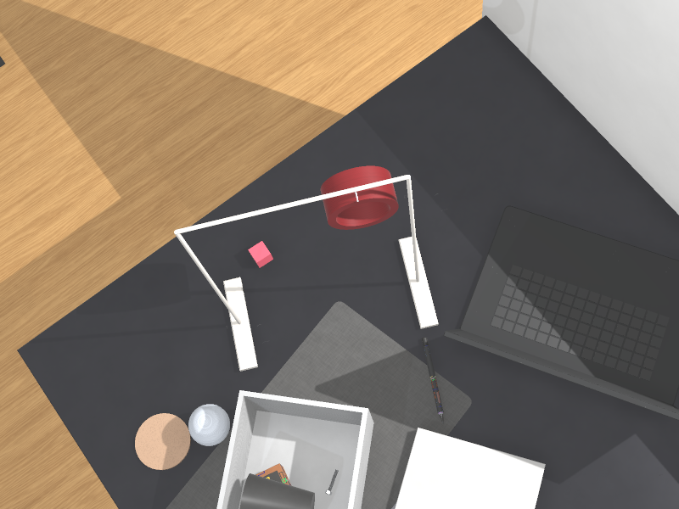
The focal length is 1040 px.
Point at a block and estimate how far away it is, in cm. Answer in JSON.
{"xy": [260, 254], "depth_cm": 176.0}
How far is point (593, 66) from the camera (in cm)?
166.4
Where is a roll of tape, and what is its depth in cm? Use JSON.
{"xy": [361, 211], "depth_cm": 145.8}
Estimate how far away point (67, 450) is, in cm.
242.6
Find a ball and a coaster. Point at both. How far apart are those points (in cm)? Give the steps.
Ball: at (209, 425), depth ≈ 163.2 cm
Coaster: at (162, 441), depth ≈ 169.4 cm
Difference in the image plane ≈ 9.2 cm
Depth difference = 169.4 - 163.2 = 6.2 cm
Straight-line distance = √(difference in the image plane² + depth difference²) = √(9.2² + 6.2²) = 11.1 cm
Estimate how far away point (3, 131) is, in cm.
273.2
